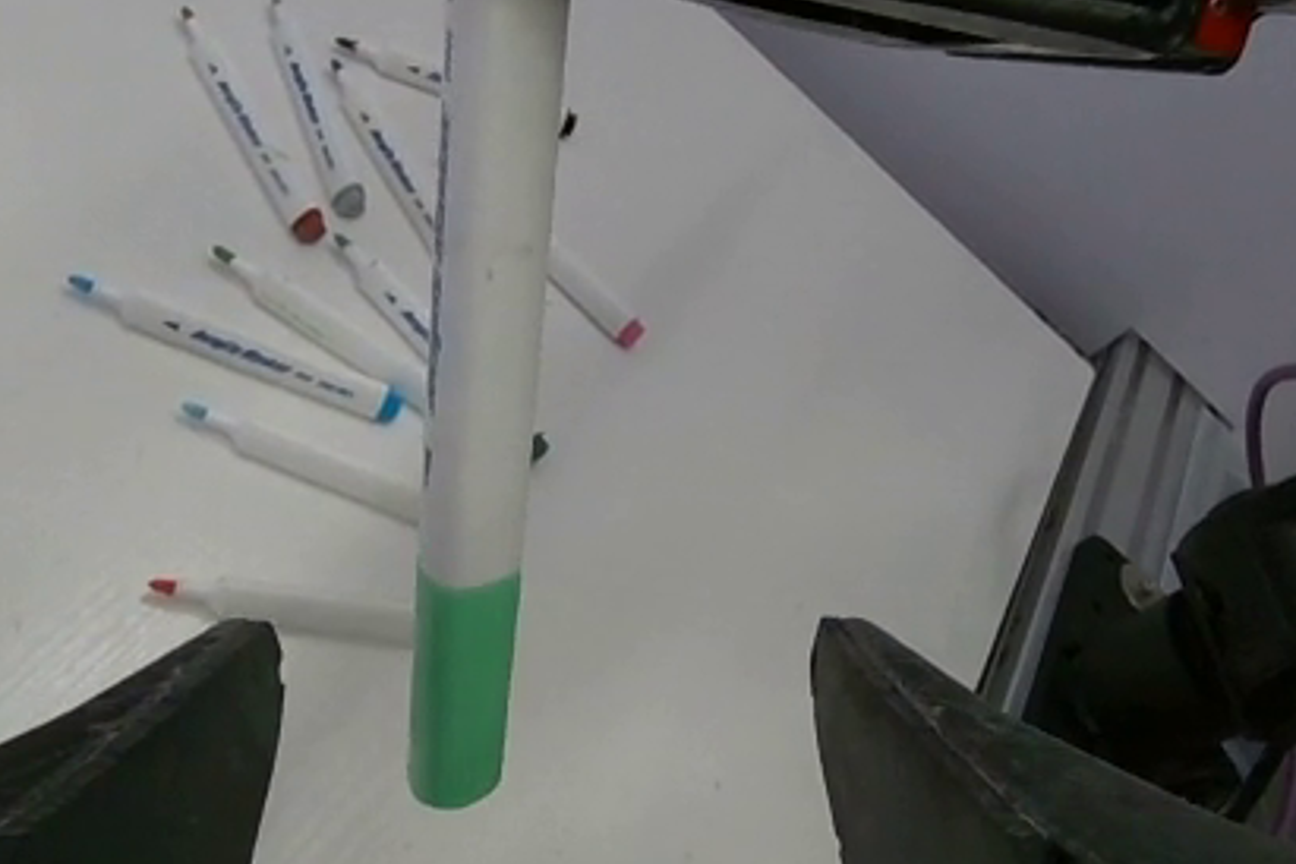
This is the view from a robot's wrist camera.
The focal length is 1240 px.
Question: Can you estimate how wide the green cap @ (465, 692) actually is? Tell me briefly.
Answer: About 1.1cm, judging by the image.

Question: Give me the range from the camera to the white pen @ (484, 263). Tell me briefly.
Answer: 13.1cm, roughly.

